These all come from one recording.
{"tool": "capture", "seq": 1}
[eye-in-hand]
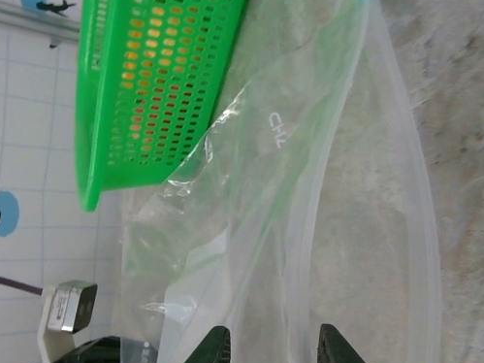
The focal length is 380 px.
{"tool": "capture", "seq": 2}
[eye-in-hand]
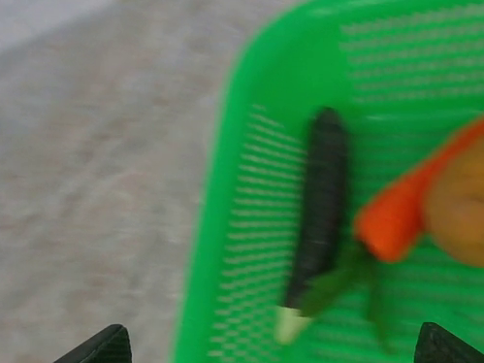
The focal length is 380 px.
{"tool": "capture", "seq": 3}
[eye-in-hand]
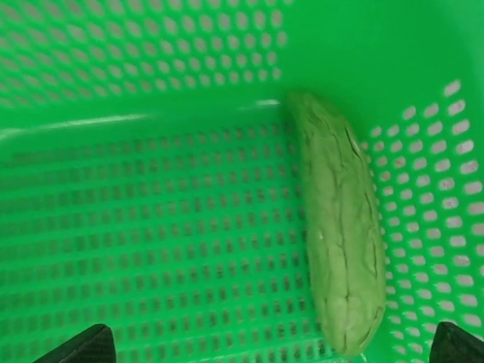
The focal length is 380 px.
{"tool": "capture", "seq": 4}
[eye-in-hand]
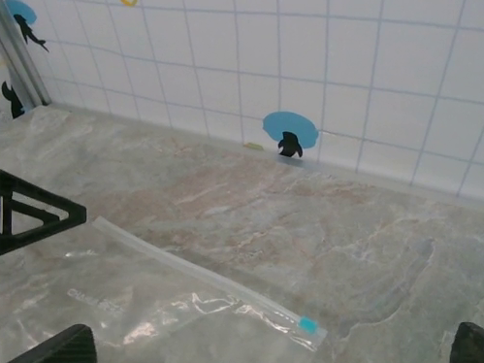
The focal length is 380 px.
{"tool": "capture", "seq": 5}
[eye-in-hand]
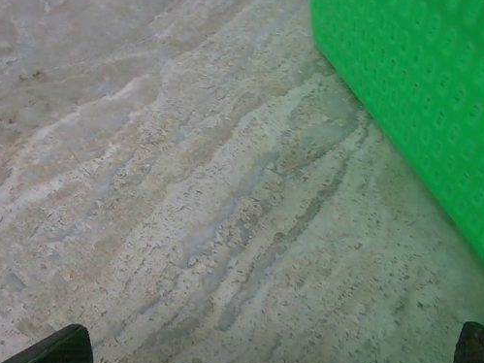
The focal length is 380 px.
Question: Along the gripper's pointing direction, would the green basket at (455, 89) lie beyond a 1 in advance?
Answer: Yes.

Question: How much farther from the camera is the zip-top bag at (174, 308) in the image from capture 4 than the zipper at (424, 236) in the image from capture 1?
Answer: 9.4 in.

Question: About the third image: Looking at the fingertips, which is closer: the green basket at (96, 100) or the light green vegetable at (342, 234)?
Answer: The light green vegetable.

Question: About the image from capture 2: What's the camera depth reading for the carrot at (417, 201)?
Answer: 9.2 in.

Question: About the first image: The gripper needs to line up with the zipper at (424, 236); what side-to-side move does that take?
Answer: 2.4 in to the right.

